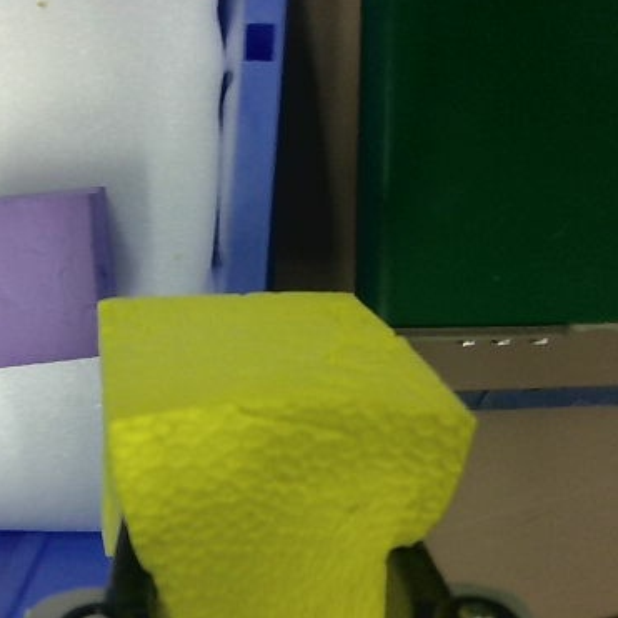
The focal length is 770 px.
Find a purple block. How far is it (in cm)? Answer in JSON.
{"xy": [17, 280], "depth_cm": 28.1}
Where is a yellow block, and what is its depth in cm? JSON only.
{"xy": [280, 490], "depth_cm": 12.6}
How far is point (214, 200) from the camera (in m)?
0.328
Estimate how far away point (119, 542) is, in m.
0.133
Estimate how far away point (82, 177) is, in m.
0.329
